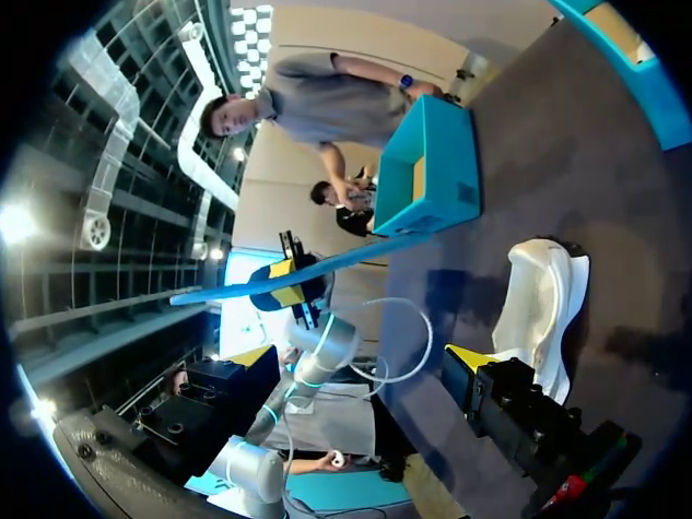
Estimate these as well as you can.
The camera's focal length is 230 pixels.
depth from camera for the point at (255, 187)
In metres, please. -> 1.978 m.
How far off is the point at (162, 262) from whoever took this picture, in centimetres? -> 408.3 cm.
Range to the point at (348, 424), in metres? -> 0.740 m.
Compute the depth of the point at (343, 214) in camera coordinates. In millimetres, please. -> 1879 mm.
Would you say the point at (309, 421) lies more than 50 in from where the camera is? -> No.
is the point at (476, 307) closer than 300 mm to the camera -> No.
